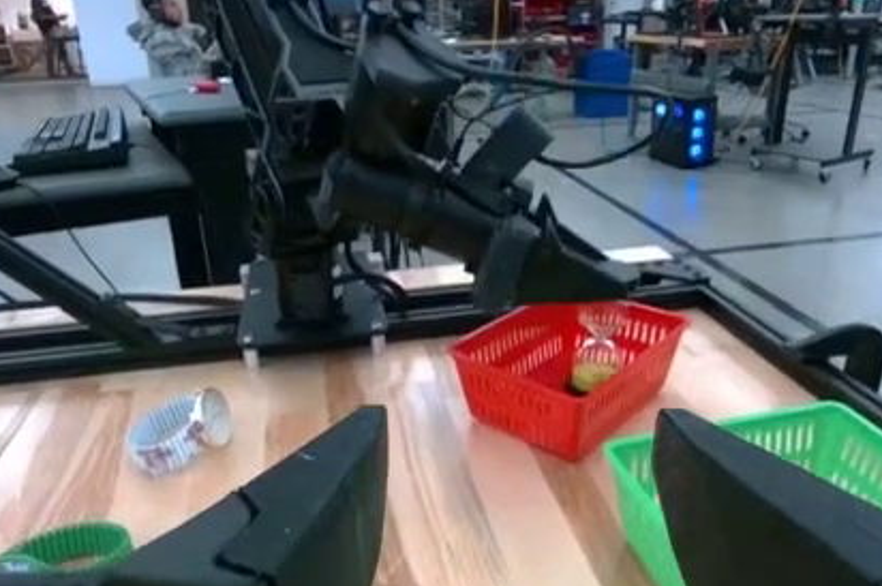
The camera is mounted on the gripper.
How far is the green plastic basket located at (820, 435) beyond where the jaws currently end, along the gripper axis?
A: 255 millimeters
B: 461 millimeters
-> A: 255 millimeters
Align with the green plastic basket located at (820, 435): left or right?
A: left
B: right
-> B: right
Which vertical way does the arm shift, in its camera's picture, to aim straight at the green plastic basket located at (820, 435)?
A: down
B: up
-> A: down
Gripper needs to go left or right to reach the red plastic basket located at (568, 424)?
A: left
B: right
-> B: right
